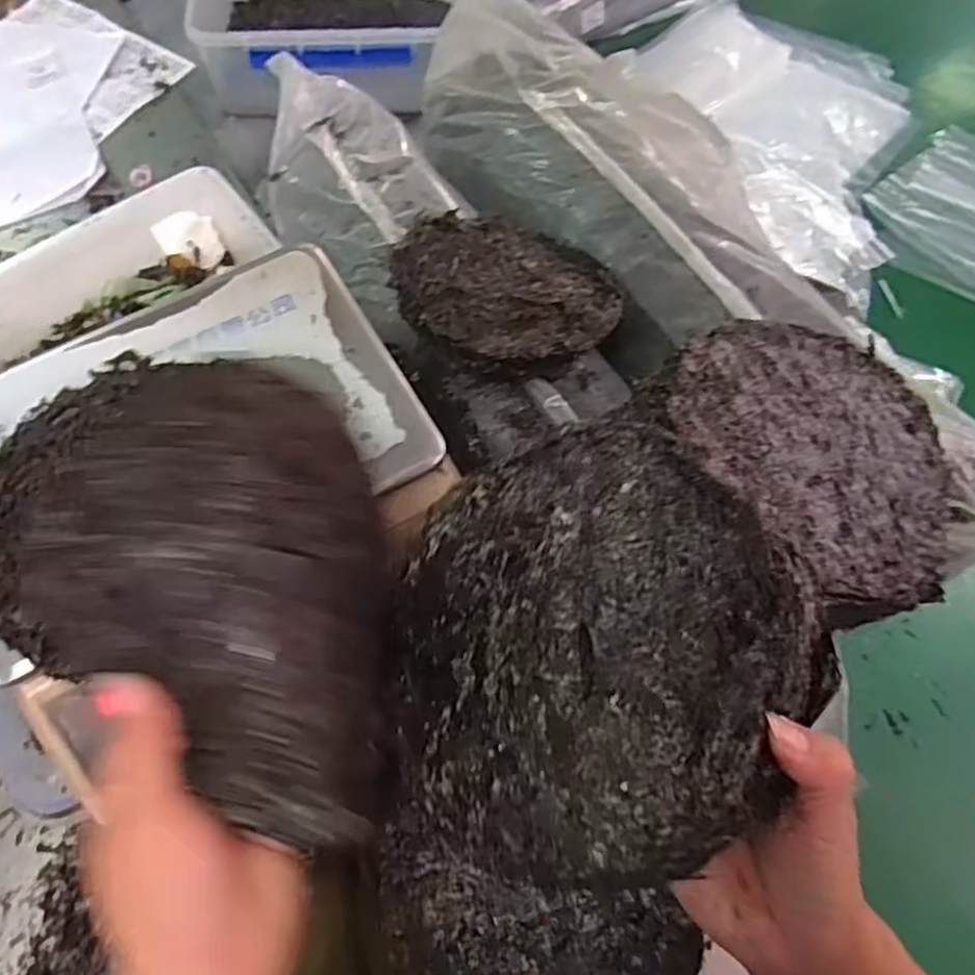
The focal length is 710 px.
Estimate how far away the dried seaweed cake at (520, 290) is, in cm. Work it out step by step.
Opposite edges: (390, 250), (613, 331)
True size ≈ 21.8 cm
Apparent size = √((613 - 390)² + (331 - 250)²) = 237 px
Depth = focal length × true size / apparent size = 710 × 21.8 / 237 = 65.3 cm
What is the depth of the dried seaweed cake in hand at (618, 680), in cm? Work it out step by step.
Opposite edges: (615, 416), (615, 886)
True size ≈ 22.1 cm
Apparent size = 886 - 416 = 470 px
Depth = focal length × true size / apparent size = 710 × 22.1 / 470 = 33.4 cm
